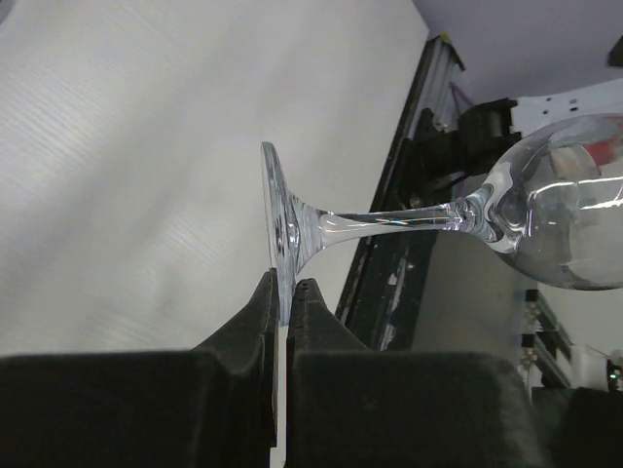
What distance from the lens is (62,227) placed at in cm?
25.7

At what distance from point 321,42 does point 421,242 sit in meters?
0.314

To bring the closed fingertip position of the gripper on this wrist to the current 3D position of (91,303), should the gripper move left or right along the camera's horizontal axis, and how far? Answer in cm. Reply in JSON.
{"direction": "left", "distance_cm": 14.9}

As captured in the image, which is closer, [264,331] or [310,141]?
[264,331]

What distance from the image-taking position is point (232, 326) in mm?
92

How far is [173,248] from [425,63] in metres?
0.592

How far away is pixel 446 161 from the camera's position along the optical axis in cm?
56.3

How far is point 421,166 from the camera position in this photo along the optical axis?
1.948ft

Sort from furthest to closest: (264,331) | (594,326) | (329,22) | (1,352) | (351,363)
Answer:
(594,326), (329,22), (1,352), (264,331), (351,363)

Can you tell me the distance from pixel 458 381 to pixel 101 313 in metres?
0.287

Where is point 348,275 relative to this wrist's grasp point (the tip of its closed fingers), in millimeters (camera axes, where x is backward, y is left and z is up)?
(-307, -47, -25)

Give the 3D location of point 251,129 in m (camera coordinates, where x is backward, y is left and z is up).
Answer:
(-0.383, 0.063, 0.110)

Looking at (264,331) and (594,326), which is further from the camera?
(594,326)

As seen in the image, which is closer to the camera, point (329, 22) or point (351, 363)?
point (351, 363)

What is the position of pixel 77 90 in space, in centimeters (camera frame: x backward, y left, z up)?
(-27.5, 17.3, 10.8)

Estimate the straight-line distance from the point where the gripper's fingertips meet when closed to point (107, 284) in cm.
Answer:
18.8

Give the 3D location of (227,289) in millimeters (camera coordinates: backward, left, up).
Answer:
(-339, 77, -45)

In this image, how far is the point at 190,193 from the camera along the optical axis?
0.327m

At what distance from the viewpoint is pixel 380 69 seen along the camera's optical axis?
57.2cm

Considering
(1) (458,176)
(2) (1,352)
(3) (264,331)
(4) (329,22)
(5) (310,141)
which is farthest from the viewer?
(1) (458,176)

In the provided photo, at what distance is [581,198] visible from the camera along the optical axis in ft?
0.457

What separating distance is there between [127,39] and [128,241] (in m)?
0.165

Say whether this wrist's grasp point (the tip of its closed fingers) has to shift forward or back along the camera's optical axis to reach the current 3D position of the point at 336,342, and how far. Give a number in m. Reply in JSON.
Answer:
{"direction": "back", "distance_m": 0.065}

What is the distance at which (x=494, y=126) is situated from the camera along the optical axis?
50.0cm

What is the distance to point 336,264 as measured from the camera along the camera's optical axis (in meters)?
0.444

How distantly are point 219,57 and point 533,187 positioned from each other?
32.5cm

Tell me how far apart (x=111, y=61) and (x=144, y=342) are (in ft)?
0.717
